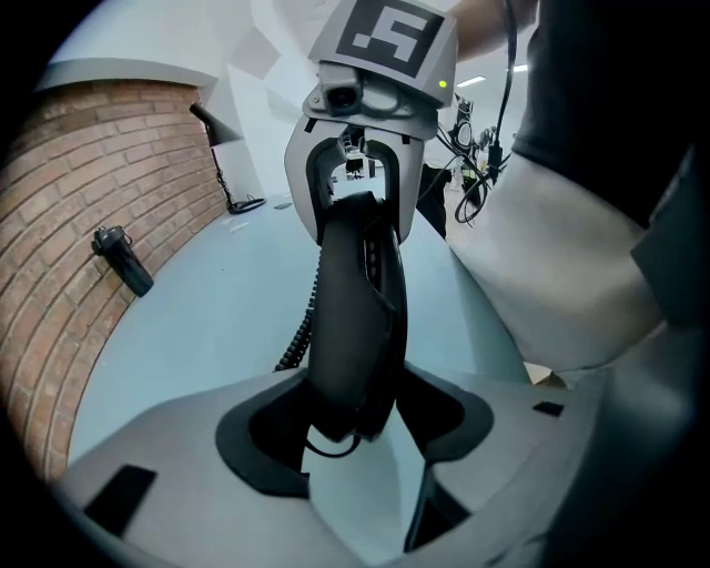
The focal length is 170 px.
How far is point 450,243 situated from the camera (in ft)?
0.802

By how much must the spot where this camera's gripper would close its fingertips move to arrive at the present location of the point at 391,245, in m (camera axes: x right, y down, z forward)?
(0.020, -0.081, 0.011)

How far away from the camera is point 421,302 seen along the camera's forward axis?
0.179 meters

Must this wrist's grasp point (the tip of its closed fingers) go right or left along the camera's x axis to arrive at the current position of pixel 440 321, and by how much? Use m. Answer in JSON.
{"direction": "right", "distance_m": 0.082}

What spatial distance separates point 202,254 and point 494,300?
0.603 metres

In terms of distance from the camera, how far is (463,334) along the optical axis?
0.144m

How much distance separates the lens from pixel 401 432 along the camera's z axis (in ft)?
0.318

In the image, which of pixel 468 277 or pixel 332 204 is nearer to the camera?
pixel 332 204

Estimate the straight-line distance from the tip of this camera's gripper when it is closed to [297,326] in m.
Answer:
0.094

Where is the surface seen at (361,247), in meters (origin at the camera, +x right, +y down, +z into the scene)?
(0.006, -0.025, 0.118)

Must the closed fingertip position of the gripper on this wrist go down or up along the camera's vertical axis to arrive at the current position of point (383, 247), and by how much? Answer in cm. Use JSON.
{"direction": "up", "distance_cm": 7.9}

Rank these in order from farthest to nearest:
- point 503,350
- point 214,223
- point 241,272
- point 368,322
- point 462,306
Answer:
1. point 214,223
2. point 241,272
3. point 462,306
4. point 503,350
5. point 368,322

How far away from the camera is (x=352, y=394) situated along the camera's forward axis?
0.083m

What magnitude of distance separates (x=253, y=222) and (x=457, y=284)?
538mm

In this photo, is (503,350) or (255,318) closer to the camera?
(503,350)

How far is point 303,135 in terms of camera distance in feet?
0.346

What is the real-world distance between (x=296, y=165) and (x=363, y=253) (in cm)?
9.2

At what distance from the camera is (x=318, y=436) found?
107mm

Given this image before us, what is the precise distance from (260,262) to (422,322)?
0.900 feet

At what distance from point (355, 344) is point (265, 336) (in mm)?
124

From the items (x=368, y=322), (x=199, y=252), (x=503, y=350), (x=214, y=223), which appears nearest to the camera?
(x=368, y=322)

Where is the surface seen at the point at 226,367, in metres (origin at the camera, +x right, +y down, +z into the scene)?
(-0.134, 0.090, 0.142)

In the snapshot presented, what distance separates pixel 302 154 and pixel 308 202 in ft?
0.131

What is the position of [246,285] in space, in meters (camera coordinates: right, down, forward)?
(-0.165, 0.005, 0.235)

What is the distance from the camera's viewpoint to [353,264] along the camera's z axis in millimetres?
114

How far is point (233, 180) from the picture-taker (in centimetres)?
66.0

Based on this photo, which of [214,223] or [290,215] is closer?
[290,215]
